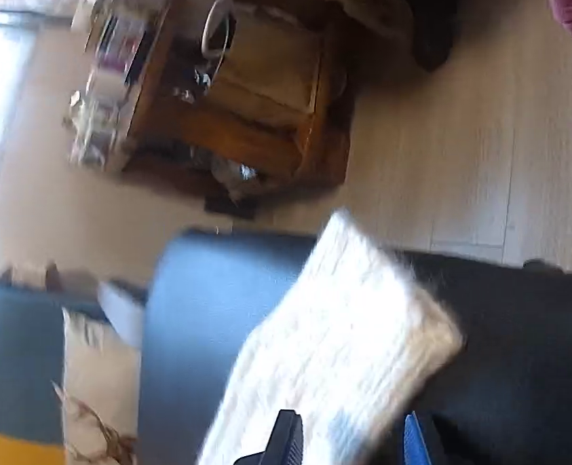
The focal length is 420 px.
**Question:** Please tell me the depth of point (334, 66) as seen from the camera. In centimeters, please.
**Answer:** The camera is 97.7 centimetres from point (334, 66).

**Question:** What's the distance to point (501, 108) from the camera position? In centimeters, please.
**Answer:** Estimated at 62.9 centimetres.

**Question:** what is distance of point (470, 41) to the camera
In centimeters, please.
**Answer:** Roughly 71.4 centimetres from the viewpoint.

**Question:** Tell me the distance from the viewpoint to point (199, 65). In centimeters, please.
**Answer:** I'd say 89.4 centimetres.

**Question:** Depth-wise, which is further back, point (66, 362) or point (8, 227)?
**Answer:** The farther one is point (8, 227).

